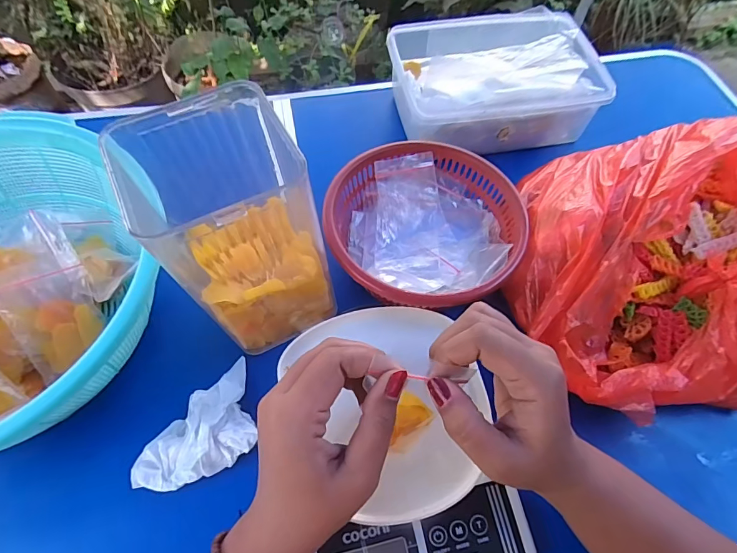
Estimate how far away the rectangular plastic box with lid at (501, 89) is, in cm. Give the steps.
Edges: (394, 101), (609, 73)
Real size ≈ 25.8 cm
Size in pixels = √((609 − 394)² + (101 − 73)²) = 217 px
Focal length ≈ 410 px
Distance = focal length × real size ÷ size in pixels = 410 × 25.8 ÷ 217 = 48.7 cm
